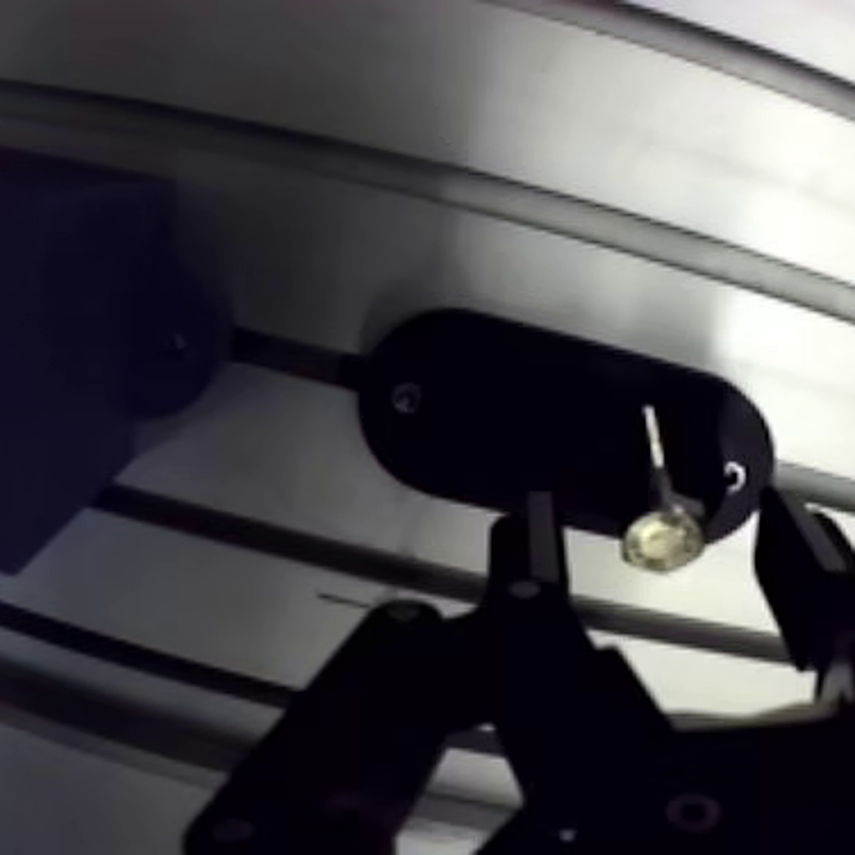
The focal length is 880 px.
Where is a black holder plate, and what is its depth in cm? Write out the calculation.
Location: (501, 401)
Opposite edges: (365, 381), (764, 481)
Size in the image = √((764 − 365)² + (481 − 381)²) = 411 px
Real size ≈ 10.1 cm
Depth = focal length × real size / size in the image = 880 × 10.1 / 411 = 21.6 cm
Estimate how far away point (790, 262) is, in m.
0.206
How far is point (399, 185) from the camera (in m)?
0.204
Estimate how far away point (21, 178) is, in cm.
14.4
